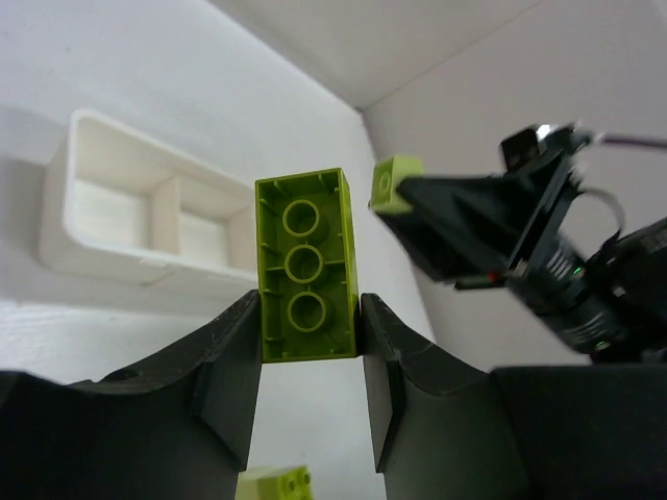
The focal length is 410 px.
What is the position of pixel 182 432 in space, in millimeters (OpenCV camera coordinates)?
(-24, 28, 63)

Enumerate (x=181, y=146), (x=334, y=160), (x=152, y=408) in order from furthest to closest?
(x=334, y=160) > (x=181, y=146) > (x=152, y=408)

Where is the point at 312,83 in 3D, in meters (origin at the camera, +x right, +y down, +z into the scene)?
(-0.043, -0.313, 0.740)

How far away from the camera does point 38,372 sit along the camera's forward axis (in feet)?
0.785

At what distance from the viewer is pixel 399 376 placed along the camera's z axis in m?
0.076

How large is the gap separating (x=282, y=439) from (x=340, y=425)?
3.70 inches

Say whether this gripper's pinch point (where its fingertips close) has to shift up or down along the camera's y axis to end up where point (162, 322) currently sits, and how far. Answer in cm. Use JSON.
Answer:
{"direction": "down", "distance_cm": 3.6}

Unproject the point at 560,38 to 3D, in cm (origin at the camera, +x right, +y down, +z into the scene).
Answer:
(41.6, -40.3, 74.7)

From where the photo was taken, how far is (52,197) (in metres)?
0.251

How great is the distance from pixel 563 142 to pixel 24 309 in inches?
15.35

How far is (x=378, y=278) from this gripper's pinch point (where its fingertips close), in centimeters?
53.1

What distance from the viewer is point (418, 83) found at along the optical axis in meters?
0.888

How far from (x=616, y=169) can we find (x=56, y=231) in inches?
31.49

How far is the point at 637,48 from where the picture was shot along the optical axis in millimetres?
687

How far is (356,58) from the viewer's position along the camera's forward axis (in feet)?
2.570

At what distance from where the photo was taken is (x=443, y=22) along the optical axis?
74.9 cm

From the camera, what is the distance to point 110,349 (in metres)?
0.279

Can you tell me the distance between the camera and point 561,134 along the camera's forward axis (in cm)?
31.6

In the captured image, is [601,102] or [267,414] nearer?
[267,414]

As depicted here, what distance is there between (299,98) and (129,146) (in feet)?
1.429

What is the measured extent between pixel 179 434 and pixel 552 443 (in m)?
0.053

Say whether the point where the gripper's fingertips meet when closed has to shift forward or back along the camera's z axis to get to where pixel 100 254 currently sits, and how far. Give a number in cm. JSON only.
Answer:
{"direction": "forward", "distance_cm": 9.4}

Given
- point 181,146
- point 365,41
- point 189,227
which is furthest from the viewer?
point 365,41

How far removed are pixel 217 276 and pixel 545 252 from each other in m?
0.233

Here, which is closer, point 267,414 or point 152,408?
point 152,408

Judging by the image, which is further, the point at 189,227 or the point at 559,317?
the point at 189,227

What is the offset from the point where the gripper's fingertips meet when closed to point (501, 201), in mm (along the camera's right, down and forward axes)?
(113, -51, 112)
